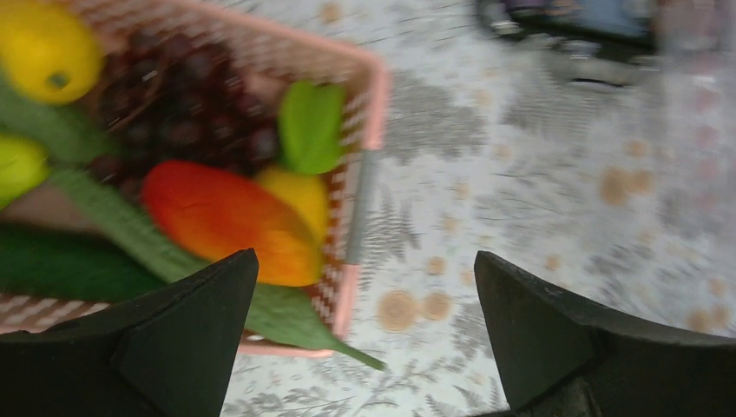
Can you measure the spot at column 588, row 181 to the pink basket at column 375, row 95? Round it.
My estimate is 11 inches.

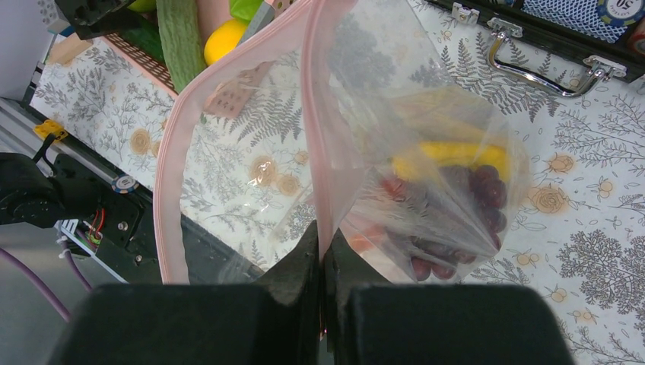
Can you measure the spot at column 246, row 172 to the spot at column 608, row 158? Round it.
My estimate is 16 inches.

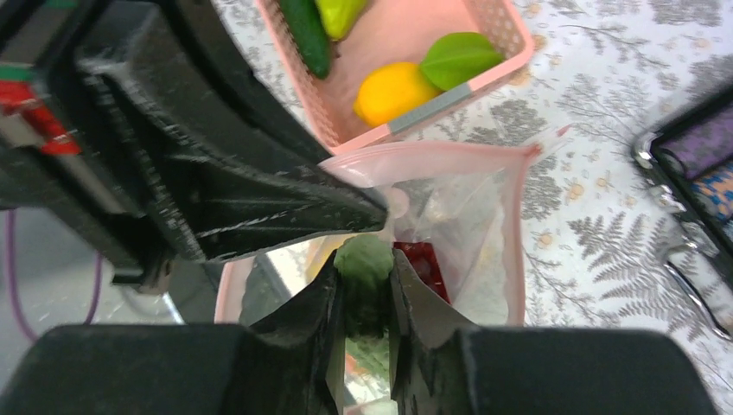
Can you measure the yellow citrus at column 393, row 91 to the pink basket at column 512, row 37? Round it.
My estimate is 5 inches.

